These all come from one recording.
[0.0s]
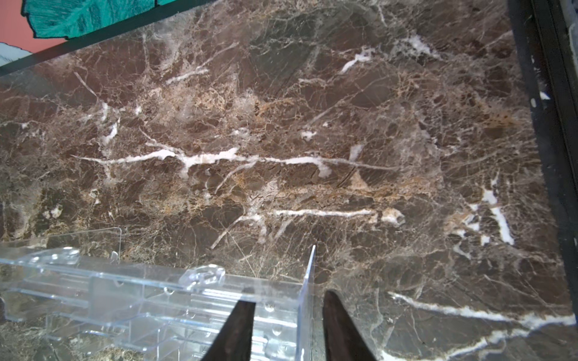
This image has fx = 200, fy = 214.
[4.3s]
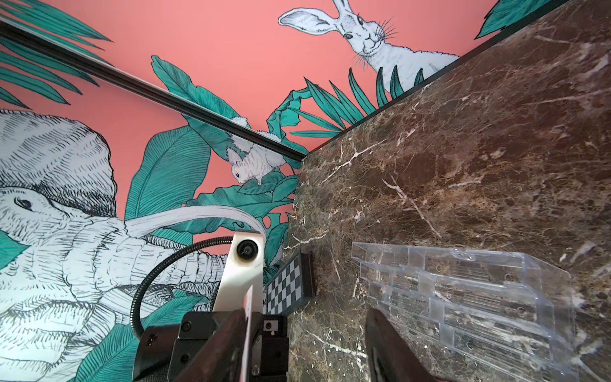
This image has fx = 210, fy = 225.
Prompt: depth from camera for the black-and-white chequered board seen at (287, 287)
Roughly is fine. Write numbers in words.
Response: Sixty-two centimetres

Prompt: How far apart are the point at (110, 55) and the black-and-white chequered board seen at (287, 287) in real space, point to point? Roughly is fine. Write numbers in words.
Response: Eighty-one centimetres

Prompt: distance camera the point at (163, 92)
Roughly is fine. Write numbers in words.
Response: Seventy-two centimetres

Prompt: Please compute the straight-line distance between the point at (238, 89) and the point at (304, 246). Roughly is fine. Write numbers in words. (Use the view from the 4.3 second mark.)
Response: Forty-nine centimetres

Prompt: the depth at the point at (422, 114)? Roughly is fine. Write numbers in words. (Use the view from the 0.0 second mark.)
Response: Sixteen centimetres

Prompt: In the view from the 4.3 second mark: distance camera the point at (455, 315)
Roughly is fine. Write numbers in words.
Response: Twenty-seven centimetres

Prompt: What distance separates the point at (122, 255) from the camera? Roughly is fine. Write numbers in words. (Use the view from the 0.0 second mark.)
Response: Twenty-one centimetres

